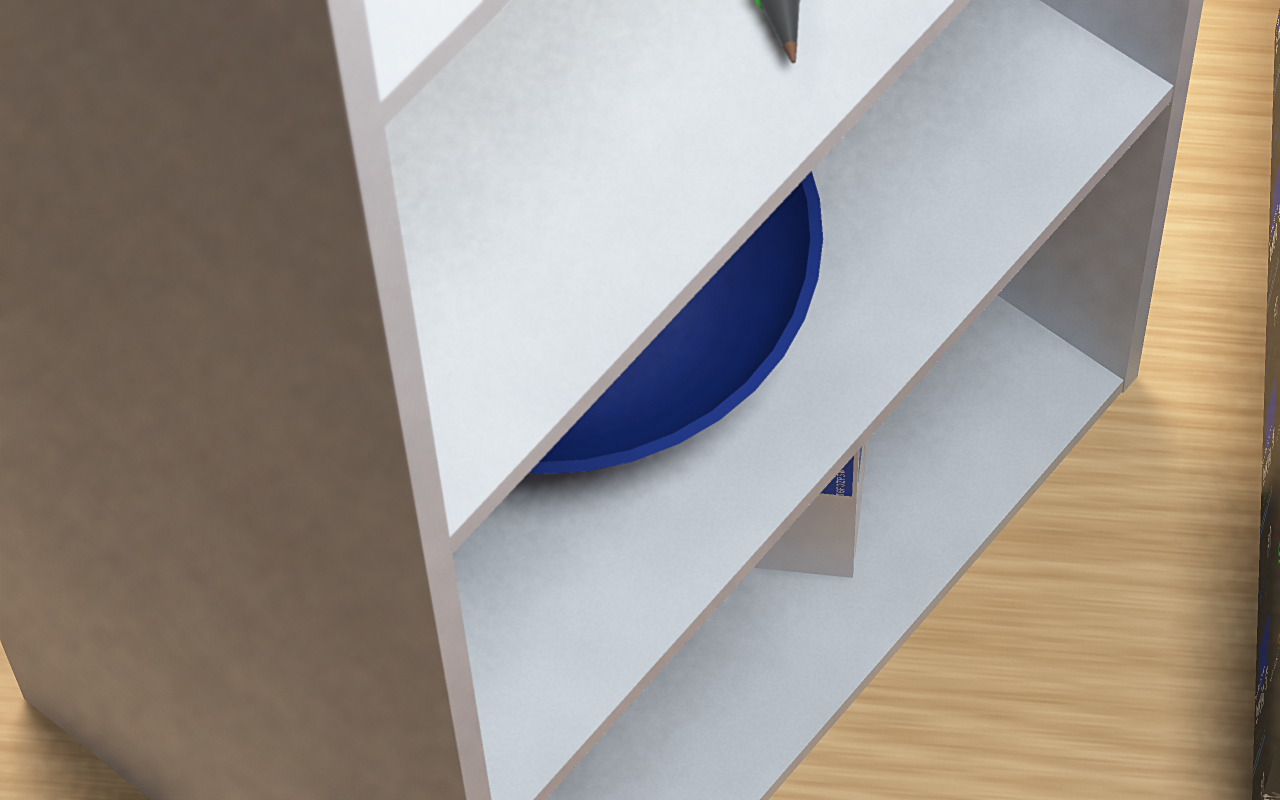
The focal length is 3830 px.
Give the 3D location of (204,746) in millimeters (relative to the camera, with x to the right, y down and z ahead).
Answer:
(-106, 85, 935)

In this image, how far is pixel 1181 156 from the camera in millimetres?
1108

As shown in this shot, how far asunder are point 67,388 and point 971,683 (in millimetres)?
327

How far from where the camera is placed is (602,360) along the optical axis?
73.3cm

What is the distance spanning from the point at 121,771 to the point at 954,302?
26.9cm

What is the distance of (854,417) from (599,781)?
16.4 cm

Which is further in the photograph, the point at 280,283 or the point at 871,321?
the point at 871,321

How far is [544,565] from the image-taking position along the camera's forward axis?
0.88 meters

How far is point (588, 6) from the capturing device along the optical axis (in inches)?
30.43

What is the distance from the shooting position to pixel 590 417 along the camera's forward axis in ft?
2.92

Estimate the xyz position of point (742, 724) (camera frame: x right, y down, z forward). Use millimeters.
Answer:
(27, 86, 1018)

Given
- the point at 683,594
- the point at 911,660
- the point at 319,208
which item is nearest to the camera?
the point at 319,208

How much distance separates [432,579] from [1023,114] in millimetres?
271

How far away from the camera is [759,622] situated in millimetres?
1032

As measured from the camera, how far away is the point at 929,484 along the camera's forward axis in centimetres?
105.1

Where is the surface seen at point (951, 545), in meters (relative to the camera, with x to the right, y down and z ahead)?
(0.085, 0.040, 1.042)

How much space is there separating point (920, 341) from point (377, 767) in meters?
0.17

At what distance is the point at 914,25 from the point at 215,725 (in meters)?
0.26

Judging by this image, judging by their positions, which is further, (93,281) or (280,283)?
(93,281)

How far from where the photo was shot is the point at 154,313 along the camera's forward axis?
71.3 centimetres

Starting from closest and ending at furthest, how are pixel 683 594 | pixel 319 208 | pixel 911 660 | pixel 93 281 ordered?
1. pixel 319 208
2. pixel 93 281
3. pixel 683 594
4. pixel 911 660

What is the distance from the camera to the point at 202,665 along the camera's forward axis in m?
0.88
